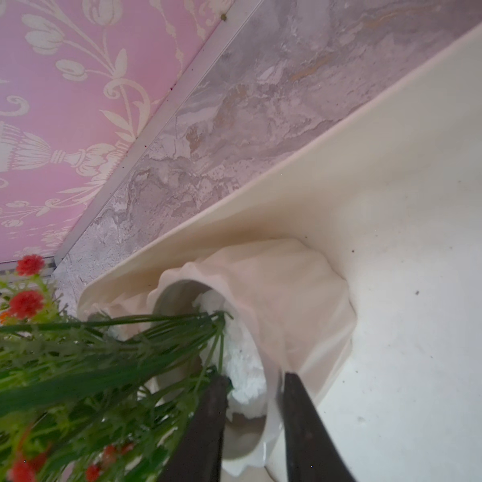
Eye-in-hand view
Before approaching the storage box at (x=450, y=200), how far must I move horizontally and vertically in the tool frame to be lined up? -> 9.0 centimeters to the right, then 4.6 centimeters up
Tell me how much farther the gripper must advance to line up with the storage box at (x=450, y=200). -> approx. 5.6 centimeters
